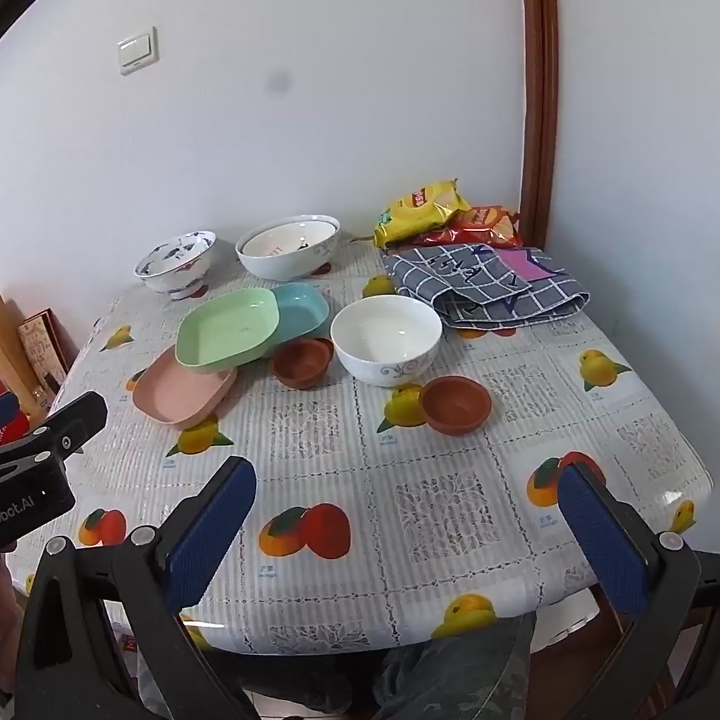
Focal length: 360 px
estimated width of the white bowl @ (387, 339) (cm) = 11.7
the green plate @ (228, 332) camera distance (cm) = 43.7
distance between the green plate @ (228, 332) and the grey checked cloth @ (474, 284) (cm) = 35.2
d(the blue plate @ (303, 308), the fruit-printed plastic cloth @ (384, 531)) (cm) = 35.4
